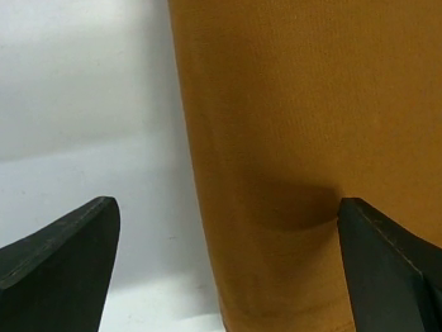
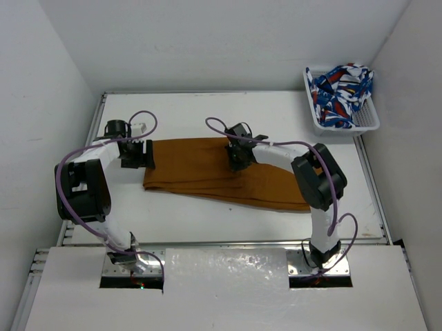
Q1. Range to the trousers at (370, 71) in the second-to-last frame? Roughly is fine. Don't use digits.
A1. fifteen centimetres

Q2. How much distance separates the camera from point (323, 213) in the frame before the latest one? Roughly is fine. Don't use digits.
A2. seventeen centimetres

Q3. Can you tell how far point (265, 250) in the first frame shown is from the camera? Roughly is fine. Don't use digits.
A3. seventeen centimetres

